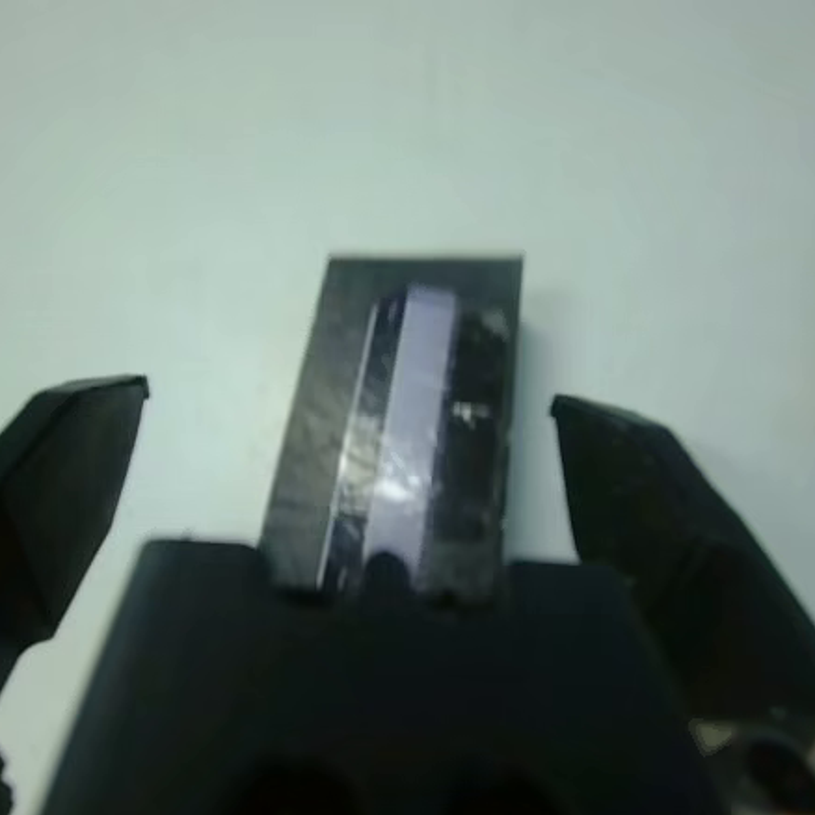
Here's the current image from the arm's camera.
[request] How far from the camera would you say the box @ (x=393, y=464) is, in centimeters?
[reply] 12.7
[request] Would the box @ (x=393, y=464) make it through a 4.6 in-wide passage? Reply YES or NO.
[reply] YES
